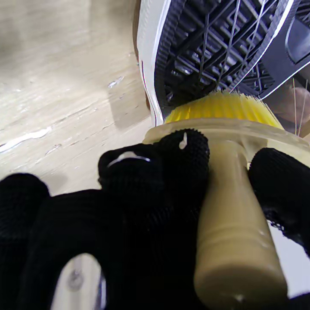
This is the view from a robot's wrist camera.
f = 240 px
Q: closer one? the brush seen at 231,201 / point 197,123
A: the brush seen at 231,201
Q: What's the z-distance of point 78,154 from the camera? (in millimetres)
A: about 263mm
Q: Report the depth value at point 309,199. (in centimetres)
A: about 6.8cm
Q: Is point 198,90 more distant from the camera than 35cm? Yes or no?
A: no
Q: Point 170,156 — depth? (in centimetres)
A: about 7.3cm
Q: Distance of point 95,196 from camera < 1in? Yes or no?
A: no
